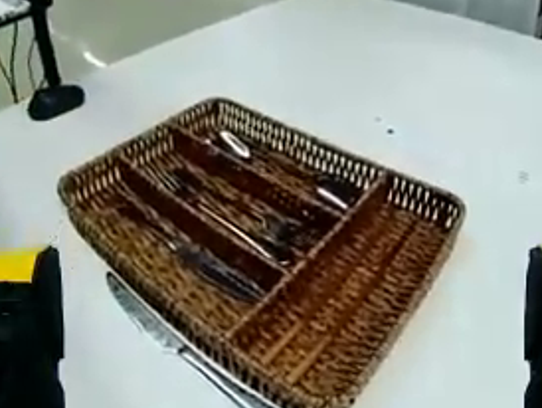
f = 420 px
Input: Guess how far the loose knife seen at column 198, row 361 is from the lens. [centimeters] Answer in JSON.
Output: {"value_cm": 33.6}
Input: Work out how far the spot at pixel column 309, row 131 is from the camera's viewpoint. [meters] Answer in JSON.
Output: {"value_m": 0.576}
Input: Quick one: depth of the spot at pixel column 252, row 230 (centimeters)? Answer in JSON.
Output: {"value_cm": 43.3}
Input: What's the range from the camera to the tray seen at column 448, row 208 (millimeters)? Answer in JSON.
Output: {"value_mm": 410}
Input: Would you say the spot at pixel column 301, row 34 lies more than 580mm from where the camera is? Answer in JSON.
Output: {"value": true}
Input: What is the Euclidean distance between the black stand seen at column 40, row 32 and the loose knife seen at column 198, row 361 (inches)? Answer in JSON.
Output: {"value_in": 30.7}
